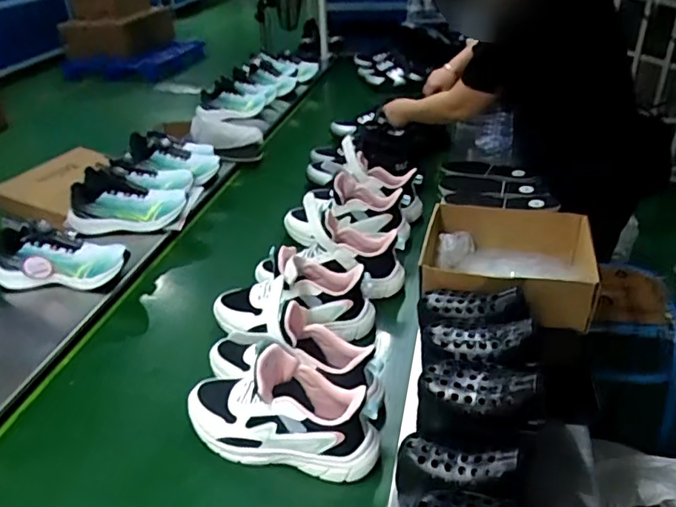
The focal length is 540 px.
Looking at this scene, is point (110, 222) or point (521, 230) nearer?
point (521, 230)

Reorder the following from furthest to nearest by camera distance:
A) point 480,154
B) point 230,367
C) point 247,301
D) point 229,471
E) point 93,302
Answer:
point 480,154
point 93,302
point 247,301
point 230,367
point 229,471

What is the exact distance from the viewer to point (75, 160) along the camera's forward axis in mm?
1409

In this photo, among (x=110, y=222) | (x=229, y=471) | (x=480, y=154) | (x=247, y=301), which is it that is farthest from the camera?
(x=480, y=154)

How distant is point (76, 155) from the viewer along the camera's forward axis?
1441 millimetres

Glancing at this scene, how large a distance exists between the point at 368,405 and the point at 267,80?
55.46 inches

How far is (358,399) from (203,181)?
0.822m

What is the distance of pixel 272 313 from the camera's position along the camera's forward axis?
0.870 metres

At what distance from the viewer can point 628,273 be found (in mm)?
1174

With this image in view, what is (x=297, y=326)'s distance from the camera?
30.20 inches

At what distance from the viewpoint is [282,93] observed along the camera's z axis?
1.841 metres

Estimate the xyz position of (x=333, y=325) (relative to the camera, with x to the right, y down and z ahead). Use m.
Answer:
(-0.008, 0.117, 0.877)

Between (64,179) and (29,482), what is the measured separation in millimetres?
839

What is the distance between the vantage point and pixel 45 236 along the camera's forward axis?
0.964m

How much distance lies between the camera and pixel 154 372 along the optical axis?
893mm

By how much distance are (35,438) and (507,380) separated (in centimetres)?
67.3

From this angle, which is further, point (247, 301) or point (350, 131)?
point (350, 131)

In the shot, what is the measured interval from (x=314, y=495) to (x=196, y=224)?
782 mm

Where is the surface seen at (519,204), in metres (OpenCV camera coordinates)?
(0.339, -0.092, 1.016)

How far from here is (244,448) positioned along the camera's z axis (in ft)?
2.293

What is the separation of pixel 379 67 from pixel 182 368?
138.5 centimetres

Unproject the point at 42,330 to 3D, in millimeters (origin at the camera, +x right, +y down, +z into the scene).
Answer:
(-564, 146, 1036)
